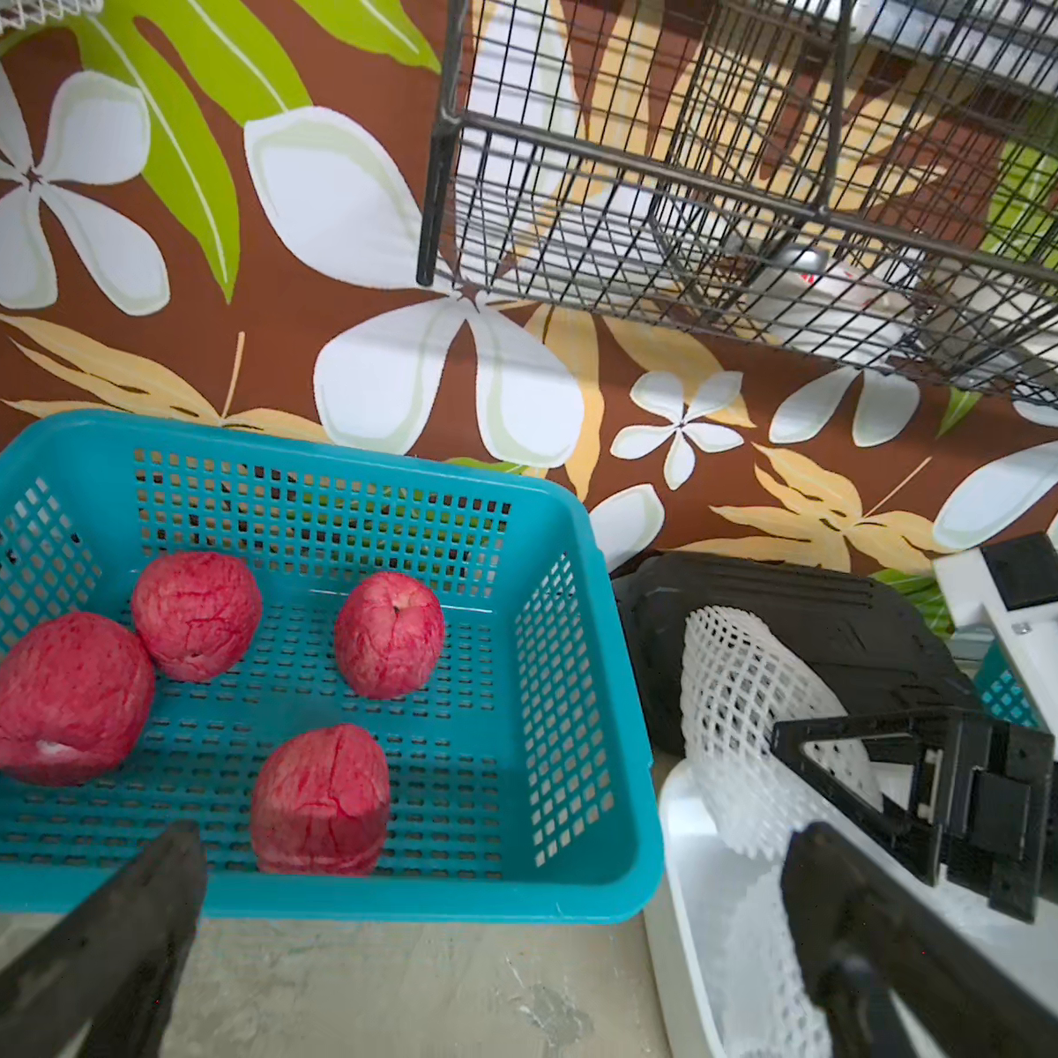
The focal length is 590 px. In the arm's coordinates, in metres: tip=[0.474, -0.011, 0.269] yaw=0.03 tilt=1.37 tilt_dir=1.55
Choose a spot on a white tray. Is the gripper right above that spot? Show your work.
White tray: pixel (1053, 953)
Spot straight below the gripper: below the image
Offset right in the image ≈ 0.360 m
Offset up in the image ≈ 0.072 m
Image right, in the arm's axes = (cos(yaw), sin(yaw)) = (cos(0.03), sin(0.03)) = (1.000, 0.030)
Image up, in the arm's axes = (-sin(yaw), cos(yaw)) = (-0.030, 1.000)
Move = offset right × image right + offset up × image up = 0.360 × (1.000, 0.030) + 0.072 × (-0.030, 1.000) = (0.358, 0.083) m
Target = tip + move = (0.474, -0.011) + (0.358, 0.083) = (0.832, 0.072) m
Distance to move = √(0.358² + 0.083²) = 0.367 m
Lined up (within 0.02 m)? 0.367 ≥ 0.02, so no
